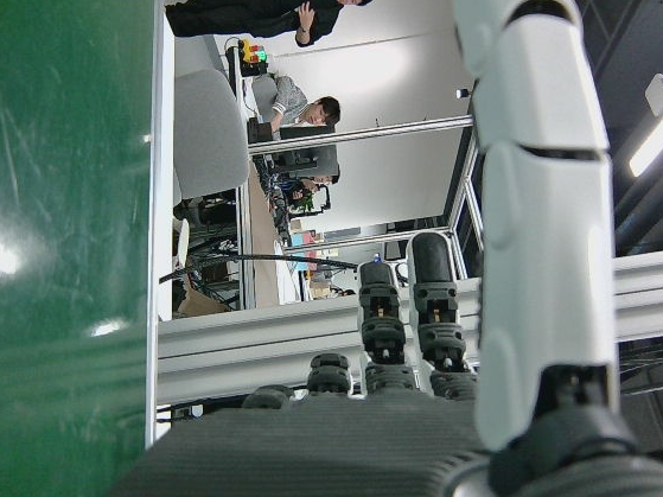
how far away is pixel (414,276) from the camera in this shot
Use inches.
9.2 inches

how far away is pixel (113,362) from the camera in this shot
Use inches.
10.4 inches

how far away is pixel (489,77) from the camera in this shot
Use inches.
2.9 inches

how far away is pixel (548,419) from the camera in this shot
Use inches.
2.4 inches

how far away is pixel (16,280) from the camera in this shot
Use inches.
7.4 inches

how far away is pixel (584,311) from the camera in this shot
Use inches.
2.4 inches

